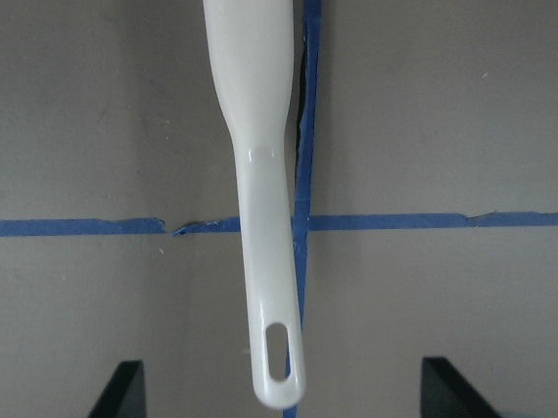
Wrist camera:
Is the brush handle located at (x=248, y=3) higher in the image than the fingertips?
yes
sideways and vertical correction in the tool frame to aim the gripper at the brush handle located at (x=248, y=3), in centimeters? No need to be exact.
left by 1, up by 14
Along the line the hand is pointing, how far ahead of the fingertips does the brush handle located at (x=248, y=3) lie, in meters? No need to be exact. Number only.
0.04
